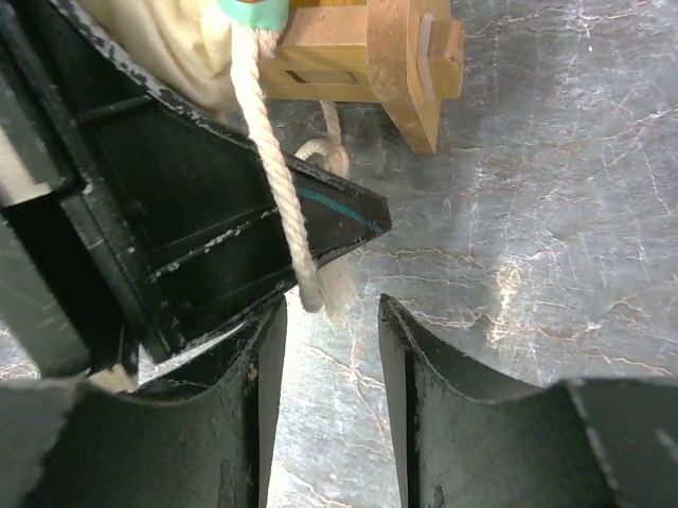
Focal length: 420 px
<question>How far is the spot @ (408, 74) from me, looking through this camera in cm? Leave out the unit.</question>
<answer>9.7</answer>
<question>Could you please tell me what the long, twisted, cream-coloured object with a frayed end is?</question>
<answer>It is a piece of rope.</answer>
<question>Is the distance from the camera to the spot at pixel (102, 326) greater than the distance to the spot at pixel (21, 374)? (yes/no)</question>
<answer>no</answer>
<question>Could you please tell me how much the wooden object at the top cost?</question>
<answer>Sorry, the photo can't tell me that.</answer>
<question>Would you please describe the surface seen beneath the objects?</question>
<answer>It is a grey, marble-like surface with pale and brownish veins running across it.</answer>
